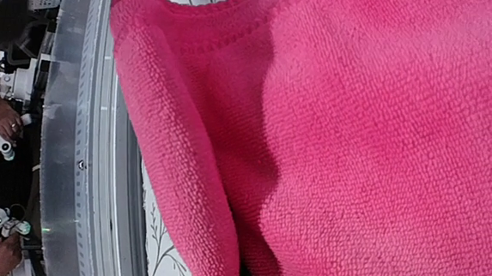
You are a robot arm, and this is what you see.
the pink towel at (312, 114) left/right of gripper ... right
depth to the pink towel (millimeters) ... 71
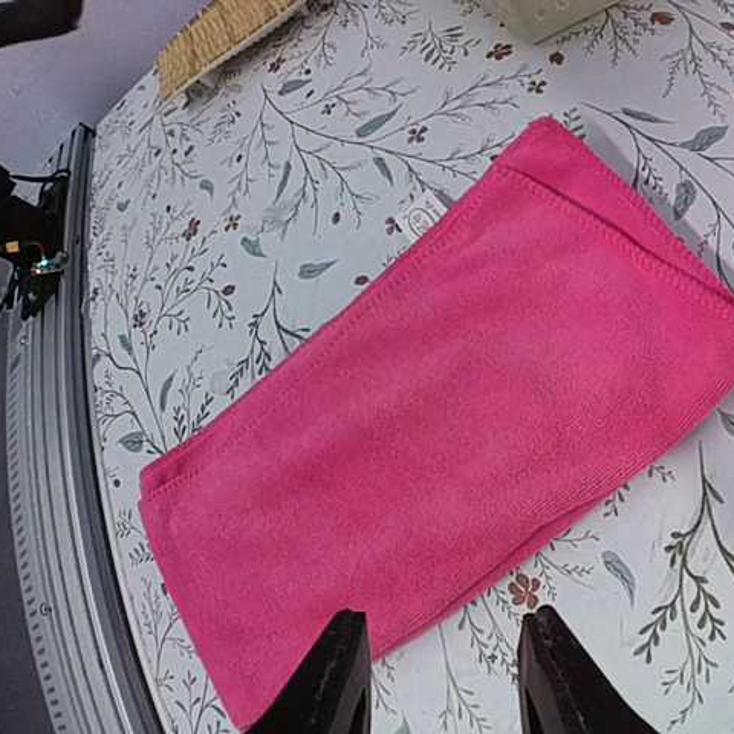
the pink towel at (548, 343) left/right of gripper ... right
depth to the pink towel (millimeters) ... 209
